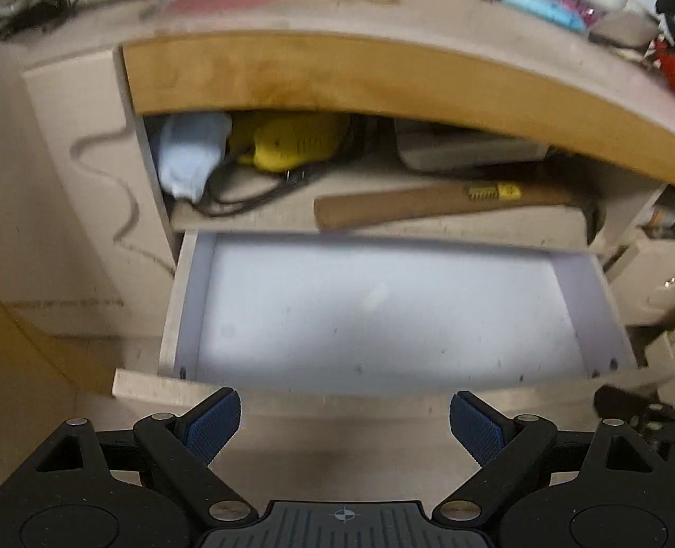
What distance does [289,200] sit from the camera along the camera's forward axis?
329 millimetres

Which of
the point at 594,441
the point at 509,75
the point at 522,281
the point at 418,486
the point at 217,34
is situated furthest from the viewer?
the point at 522,281

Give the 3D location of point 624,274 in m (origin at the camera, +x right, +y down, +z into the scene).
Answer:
(0.312, -0.006, 0.342)

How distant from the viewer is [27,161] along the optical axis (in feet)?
0.733

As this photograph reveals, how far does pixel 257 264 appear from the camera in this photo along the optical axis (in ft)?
1.275

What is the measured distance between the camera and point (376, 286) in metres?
0.389

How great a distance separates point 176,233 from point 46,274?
0.587ft

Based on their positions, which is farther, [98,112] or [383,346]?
[383,346]

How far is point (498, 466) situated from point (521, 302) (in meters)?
0.370

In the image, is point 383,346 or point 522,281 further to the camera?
point 522,281

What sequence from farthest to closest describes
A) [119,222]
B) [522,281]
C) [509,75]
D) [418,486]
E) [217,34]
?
[522,281] > [418,486] > [119,222] > [509,75] > [217,34]

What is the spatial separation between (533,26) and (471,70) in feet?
0.549

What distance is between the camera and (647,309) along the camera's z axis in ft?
1.360

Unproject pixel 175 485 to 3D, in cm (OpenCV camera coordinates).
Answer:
(-3.2, 4.1, 6.4)

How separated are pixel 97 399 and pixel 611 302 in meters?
0.584

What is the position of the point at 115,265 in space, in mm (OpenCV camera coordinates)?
(-197, -11, 308)

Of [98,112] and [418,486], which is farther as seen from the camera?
[418,486]

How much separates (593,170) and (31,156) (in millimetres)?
548

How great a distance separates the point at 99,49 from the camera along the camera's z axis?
0.160 m

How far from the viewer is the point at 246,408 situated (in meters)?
0.215

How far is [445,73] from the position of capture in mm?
195

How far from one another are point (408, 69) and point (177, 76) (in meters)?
0.129

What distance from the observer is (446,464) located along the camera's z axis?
37.6 cm
